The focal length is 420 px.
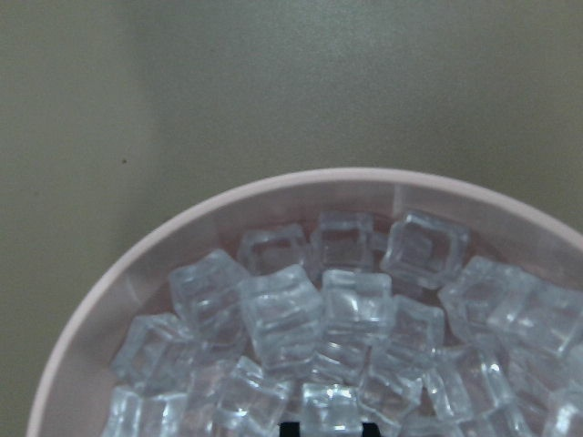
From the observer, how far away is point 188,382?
0.164m

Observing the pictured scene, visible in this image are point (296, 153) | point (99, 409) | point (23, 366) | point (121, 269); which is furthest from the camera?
point (23, 366)

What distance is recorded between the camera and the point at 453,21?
20.3cm

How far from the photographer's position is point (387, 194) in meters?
0.146

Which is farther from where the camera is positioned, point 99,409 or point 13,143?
point 13,143

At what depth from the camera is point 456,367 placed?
0.153 metres

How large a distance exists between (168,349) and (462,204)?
11.7cm

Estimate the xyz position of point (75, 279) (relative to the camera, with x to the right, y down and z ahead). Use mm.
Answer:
(-119, 34, 231)

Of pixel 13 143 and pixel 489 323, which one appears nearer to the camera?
pixel 489 323

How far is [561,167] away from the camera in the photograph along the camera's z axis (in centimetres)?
19.9

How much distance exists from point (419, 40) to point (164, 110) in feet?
0.440

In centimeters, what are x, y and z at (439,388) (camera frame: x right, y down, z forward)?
(5.4, 6.4, 15.6)

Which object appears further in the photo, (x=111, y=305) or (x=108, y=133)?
(x=108, y=133)

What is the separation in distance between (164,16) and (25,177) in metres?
0.117

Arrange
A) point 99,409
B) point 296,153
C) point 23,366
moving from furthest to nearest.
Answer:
point 23,366
point 296,153
point 99,409

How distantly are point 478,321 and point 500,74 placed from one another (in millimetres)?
124

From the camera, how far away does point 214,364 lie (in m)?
0.166

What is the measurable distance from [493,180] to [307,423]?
0.457ft

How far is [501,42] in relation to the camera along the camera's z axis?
20.1 centimetres

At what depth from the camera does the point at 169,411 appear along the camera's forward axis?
161 mm

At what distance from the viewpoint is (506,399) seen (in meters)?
0.147

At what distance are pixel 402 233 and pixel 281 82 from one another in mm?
107

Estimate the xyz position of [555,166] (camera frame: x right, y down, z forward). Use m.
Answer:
(0.124, -0.024, 0.199)
